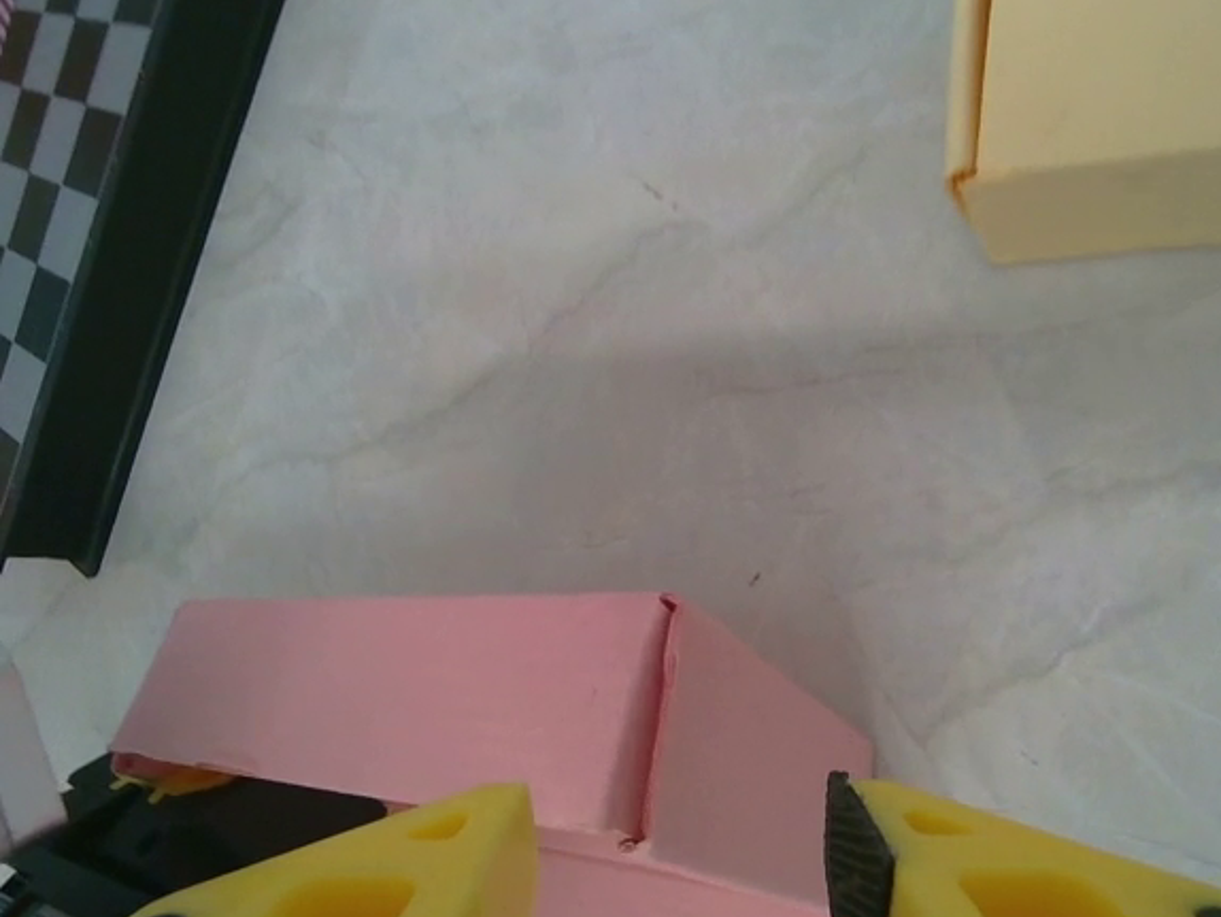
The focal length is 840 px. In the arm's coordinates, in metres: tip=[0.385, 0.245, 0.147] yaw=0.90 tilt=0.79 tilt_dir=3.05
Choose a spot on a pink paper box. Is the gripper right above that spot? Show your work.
Pink paper box: pixel (673, 760)
Going straight down, the gripper lands at: (943, 732)
Gap right in the image: about -0.020 m
Gap up in the image: about 0.003 m
Image right, in the arm's axes = (cos(yaw), sin(yaw)) = (cos(0.90), sin(0.90)) = (0.622, 0.783)
Image up, in the arm's axes = (-sin(yaw), cos(yaw)) = (-0.783, 0.622)
Move = gap right * image right + gap up * image up = -0.020 * (0.622, 0.783) + 0.003 * (-0.783, 0.622) = (-0.015, -0.014) m
Goal = tip + move = (0.385, 0.245) + (-0.015, -0.014) = (0.370, 0.231) m
Distance to move = sqrt((-0.015)^2 + (-0.014)^2) = 0.021 m
Lined up (within 0.02 m)? 0.021 >= 0.02, so no
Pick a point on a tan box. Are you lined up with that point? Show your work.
Tan box: pixel (1122, 122)
Going straight down, the gripper lands at: (943, 732)
Gap right in the image: about 0.053 m
Gap up in the image: about 0.120 m
Image right, in the arm's axes = (cos(yaw), sin(yaw)) = (cos(0.90), sin(0.90)) = (0.622, 0.783)
Image up, in the arm's axes = (-sin(yaw), cos(yaw)) = (-0.783, 0.622)
Move = gap right * image right + gap up * image up = 0.053 * (0.622, 0.783) + 0.120 * (-0.783, 0.622) = (-0.061, 0.116) m
Goal = tip + move = (0.385, 0.245) + (-0.061, 0.116) = (0.324, 0.361) m
Distance to move = sqrt((-0.061)^2 + 0.116^2) = 0.131 m
Lined up (within 0.02 m)? 0.131 >= 0.02, so no
